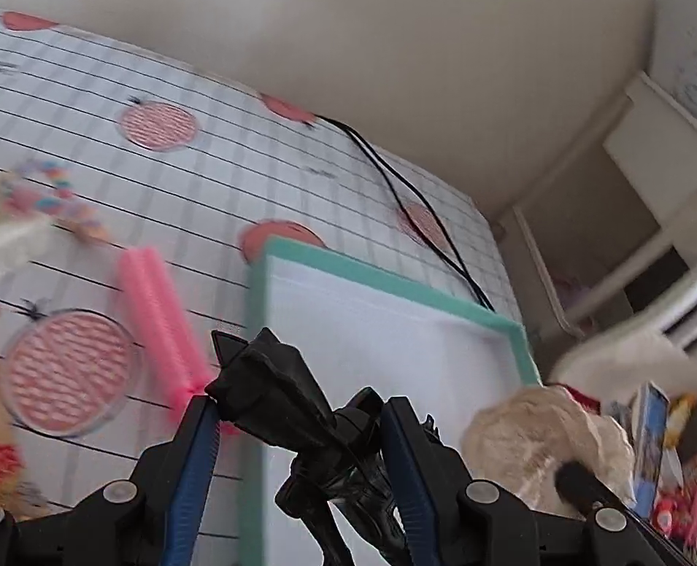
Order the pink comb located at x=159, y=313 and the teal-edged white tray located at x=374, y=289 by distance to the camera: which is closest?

The pink comb

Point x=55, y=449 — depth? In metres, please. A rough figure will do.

0.15 m

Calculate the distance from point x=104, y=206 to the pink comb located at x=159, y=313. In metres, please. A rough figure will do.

0.10 m

